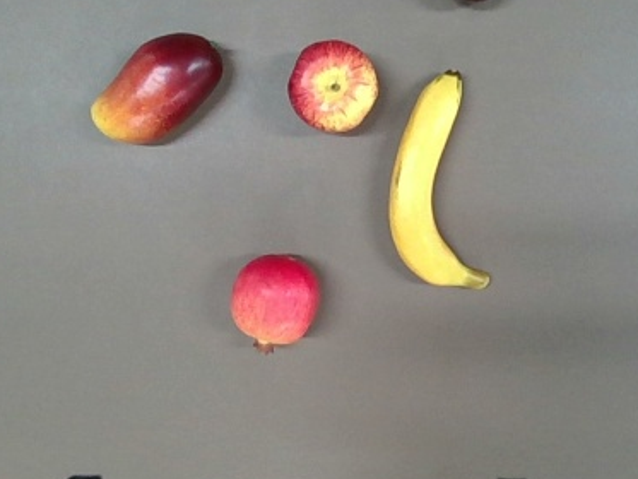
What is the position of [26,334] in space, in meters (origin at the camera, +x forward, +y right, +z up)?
(0.649, -0.284, -0.093)

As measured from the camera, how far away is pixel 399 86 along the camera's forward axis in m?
0.592

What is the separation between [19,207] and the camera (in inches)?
24.84

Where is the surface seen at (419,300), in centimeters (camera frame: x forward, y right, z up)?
(61.7, 9.5, -5.7)

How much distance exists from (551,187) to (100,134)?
414 mm

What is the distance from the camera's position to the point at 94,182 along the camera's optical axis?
0.622 meters

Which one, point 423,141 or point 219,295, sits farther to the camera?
point 219,295

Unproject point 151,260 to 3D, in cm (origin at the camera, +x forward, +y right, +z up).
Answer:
(63.0, -15.7, -2.1)

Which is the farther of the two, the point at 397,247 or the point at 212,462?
the point at 212,462

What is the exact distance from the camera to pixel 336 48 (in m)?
0.533

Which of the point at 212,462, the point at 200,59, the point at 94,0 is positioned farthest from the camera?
the point at 212,462

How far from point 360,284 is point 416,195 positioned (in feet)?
0.347

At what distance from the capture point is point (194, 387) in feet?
2.116

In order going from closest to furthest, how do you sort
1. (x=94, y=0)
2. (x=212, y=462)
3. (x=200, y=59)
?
(x=200, y=59) < (x=94, y=0) < (x=212, y=462)

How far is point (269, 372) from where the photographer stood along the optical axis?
63.7 centimetres

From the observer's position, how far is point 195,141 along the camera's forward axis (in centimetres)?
61.1

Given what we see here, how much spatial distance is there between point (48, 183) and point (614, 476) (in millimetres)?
610

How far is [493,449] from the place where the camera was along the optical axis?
0.633 metres

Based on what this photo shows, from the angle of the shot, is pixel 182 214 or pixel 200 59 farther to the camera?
pixel 182 214

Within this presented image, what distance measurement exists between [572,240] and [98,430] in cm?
49.2

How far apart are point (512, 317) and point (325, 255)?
0.184m

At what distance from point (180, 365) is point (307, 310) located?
6.17 inches

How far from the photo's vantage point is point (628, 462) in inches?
24.60
